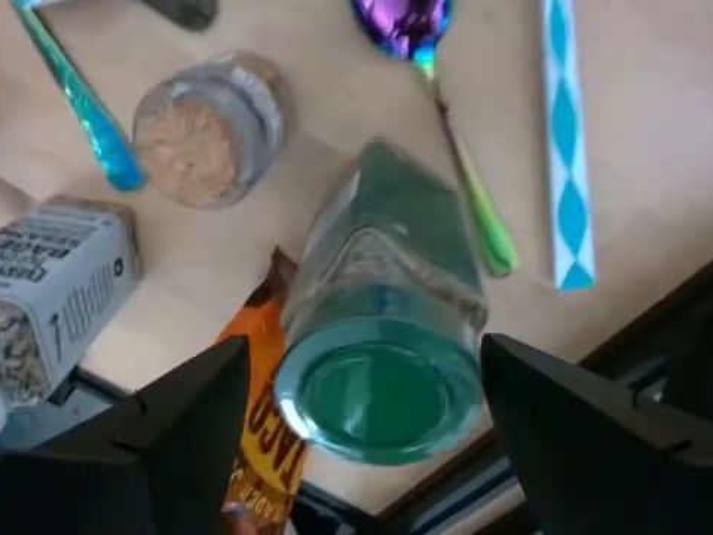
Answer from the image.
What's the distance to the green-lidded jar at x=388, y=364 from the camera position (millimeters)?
It's about 98 millimeters away.
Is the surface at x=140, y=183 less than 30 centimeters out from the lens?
Yes
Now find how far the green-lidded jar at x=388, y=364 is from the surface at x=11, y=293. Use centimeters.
Just about 12.5 centimeters.
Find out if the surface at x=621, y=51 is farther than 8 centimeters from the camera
Yes
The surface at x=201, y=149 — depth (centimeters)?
The surface at x=201, y=149 sits about 13.5 centimeters away.
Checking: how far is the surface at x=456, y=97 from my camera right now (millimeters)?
Depth: 173 millimeters.
